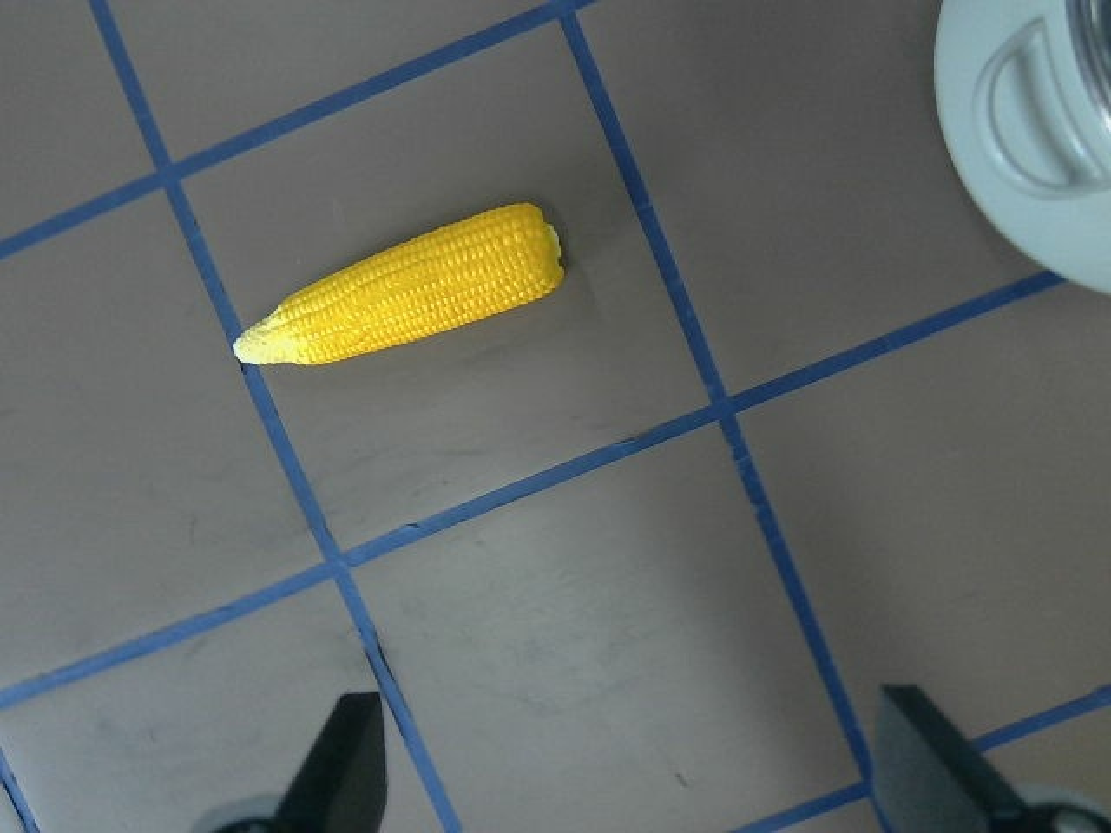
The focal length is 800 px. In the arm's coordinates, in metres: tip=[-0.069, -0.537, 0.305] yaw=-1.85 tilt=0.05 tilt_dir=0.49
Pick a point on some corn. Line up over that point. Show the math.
Corn: at (408, 290)
Where the gripper would land: (601, 484)
Gap right in the picture ≈ -0.098 m
Gap up in the picture ≈ 0.107 m
Picture right, in the arm's axes = (cos(yaw), sin(yaw)) = (cos(-1.85), sin(-1.85)) = (-0.276, -0.961)
Picture up, in the arm's axes = (-sin(yaw), cos(yaw)) = (0.961, -0.276)
Move = gap right × picture right + gap up × picture up = -0.098 × (-0.276, -0.961) + 0.107 × (0.961, -0.276) = (0.130, 0.065) m
Target = tip + move = (-0.069, -0.537) + (0.130, 0.065) = (0.061, -0.472) m
Length of the move = √(0.130² + 0.065²) = 0.145 m
Lined up already (within 0.02 m)? 0.145 ≥ 0.02, so no
